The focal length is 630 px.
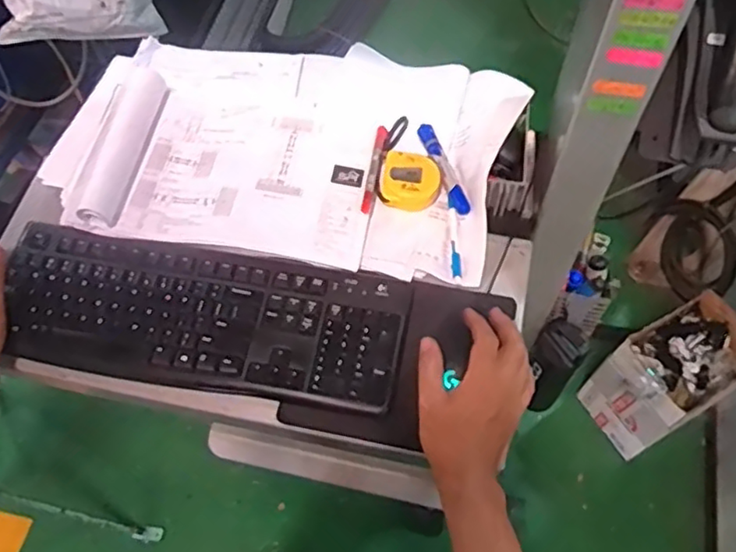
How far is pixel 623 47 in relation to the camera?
0.519 meters

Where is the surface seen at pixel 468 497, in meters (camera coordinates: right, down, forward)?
(0.084, 0.185, 0.521)

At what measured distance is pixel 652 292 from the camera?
1890 mm

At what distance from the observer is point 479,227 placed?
27.40 inches

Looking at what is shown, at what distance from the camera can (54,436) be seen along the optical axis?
1.770m

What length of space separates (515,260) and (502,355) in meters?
0.146

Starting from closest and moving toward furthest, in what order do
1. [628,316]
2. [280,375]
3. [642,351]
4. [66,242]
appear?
1. [280,375]
2. [66,242]
3. [642,351]
4. [628,316]

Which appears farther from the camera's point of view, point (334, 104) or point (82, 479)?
point (82, 479)

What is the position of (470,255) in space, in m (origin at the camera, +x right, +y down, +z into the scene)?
(0.114, -0.023, 0.689)

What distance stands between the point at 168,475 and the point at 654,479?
4.133ft

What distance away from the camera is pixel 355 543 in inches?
61.47

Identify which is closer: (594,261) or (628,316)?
(594,261)

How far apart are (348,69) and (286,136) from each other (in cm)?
14.0

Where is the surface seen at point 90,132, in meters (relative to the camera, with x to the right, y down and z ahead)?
(-0.359, -0.186, 0.819)

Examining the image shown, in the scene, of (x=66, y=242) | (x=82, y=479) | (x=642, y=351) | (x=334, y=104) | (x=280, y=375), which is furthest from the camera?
(x=82, y=479)

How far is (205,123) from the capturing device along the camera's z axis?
778mm

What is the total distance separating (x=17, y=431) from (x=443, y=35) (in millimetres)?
2134

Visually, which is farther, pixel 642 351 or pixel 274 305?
pixel 642 351

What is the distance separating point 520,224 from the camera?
2.443 ft

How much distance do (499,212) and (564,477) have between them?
1184 millimetres

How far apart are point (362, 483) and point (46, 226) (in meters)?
1.089

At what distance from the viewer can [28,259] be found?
27.96 inches

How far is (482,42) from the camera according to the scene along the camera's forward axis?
8.533 ft
